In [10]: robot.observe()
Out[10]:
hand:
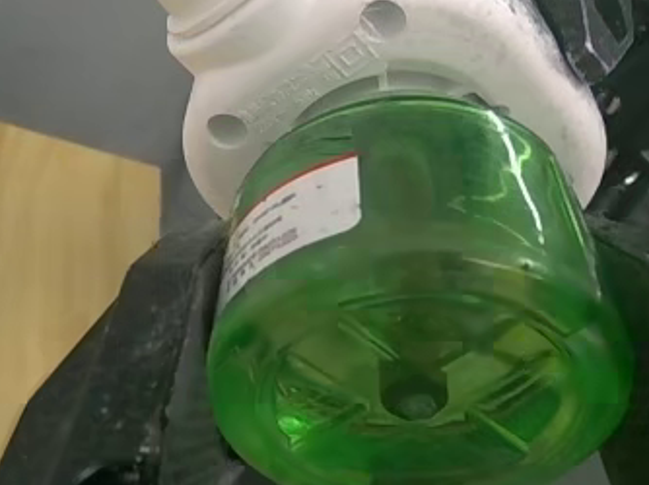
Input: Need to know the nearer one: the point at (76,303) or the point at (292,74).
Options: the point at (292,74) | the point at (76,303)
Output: the point at (292,74)
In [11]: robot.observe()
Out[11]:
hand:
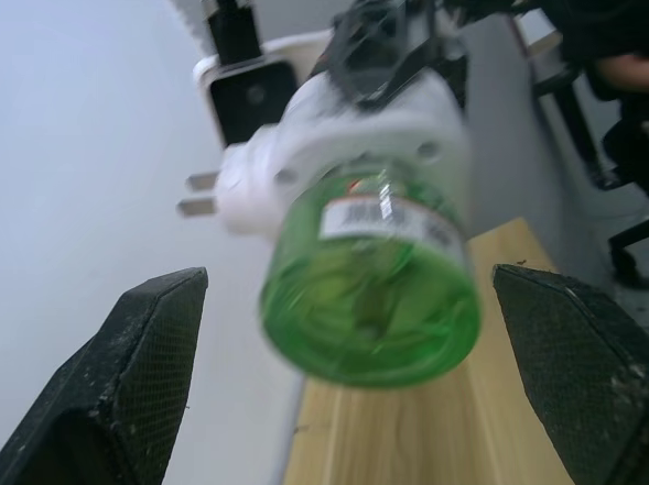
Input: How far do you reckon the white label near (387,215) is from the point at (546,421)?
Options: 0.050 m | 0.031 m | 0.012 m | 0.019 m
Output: 0.050 m
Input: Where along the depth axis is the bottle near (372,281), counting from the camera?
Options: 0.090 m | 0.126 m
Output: 0.090 m
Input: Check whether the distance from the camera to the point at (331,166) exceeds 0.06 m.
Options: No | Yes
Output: Yes
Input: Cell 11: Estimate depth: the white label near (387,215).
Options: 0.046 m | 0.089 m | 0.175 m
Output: 0.089 m
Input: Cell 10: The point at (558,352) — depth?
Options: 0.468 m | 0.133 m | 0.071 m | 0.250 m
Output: 0.071 m
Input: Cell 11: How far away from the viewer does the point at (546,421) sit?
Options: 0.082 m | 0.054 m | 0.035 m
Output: 0.082 m
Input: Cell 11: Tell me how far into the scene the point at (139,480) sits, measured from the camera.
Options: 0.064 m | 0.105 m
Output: 0.064 m
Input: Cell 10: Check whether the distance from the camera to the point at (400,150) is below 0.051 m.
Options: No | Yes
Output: No
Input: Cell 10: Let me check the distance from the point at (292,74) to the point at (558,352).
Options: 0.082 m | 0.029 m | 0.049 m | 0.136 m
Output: 0.049 m
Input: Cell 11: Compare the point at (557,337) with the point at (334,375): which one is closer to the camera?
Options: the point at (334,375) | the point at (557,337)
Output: the point at (557,337)
